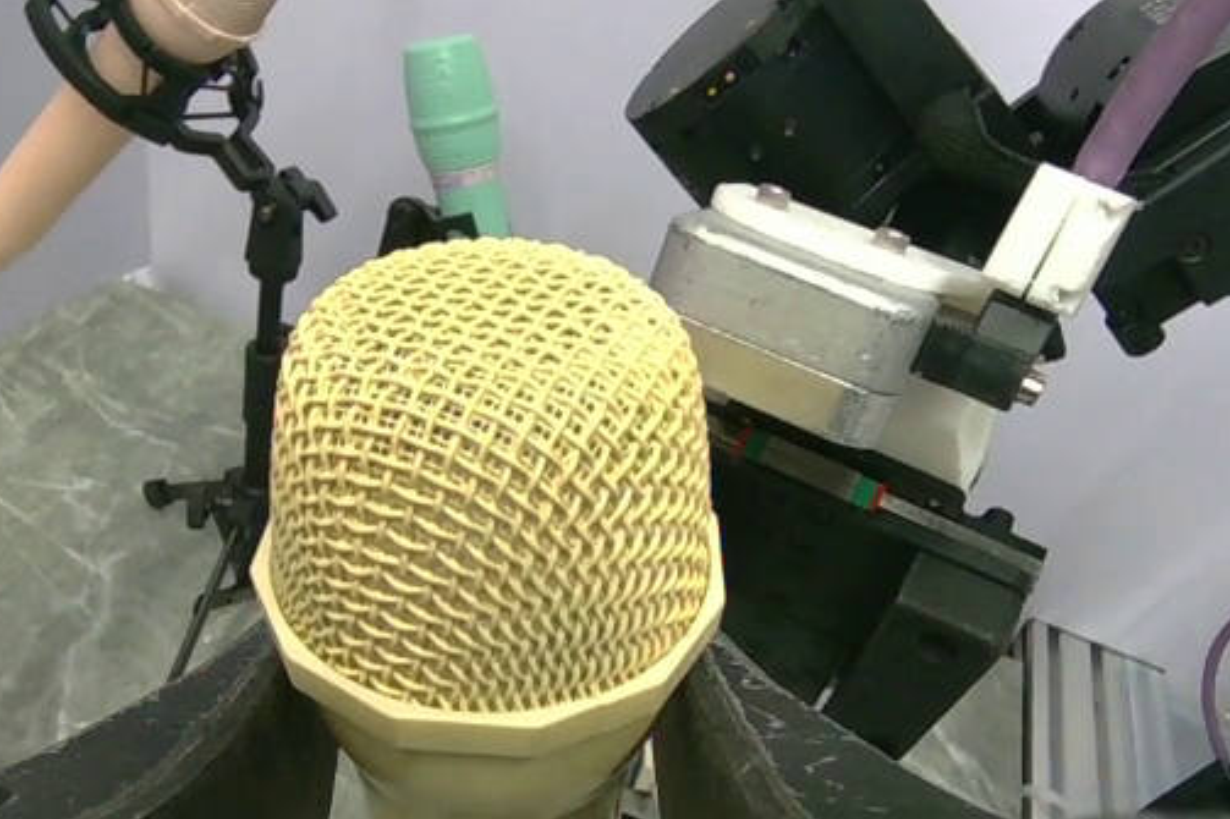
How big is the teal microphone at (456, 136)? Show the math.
Physical size ≈ 8.3 cm
Opposite edges: (442, 37), (467, 211)
Apparent size = √((467 − 442)² + (211 − 37)²) = 176 px
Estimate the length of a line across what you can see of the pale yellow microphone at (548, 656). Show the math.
Physical size ≈ 4.0 cm
Opposite edges: (282, 656), (695, 656)
Apparent size = 695 − 282 = 413 px
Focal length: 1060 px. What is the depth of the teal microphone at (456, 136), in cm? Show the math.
Depth = focal length × physical size ÷ apparent size = 1060 × 8.3 ÷ 176 = 50.0 cm
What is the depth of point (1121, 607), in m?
0.692
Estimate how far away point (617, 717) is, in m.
0.101
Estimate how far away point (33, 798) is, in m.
0.077
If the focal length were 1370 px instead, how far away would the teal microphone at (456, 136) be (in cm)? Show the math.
Depth = focal length × physical size ÷ apparent size = 1370 × 8.3 ÷ 176 = 64.6 cm
